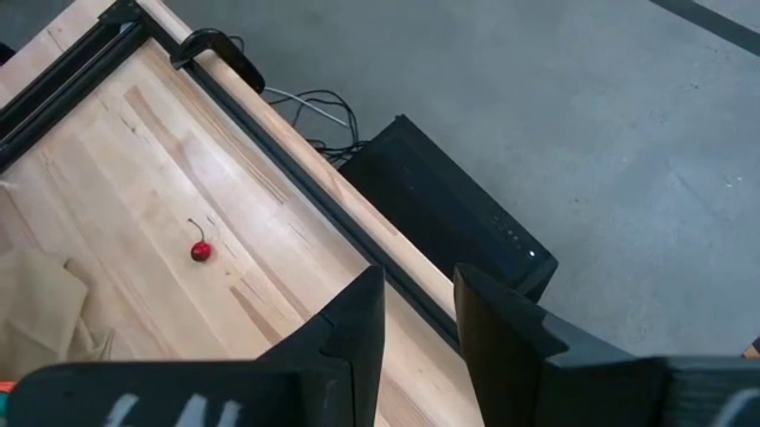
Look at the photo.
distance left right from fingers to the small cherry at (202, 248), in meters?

Left 0.233 m.

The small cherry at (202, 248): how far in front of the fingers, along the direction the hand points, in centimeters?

32.0 cm.

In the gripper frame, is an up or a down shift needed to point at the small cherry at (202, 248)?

Down.

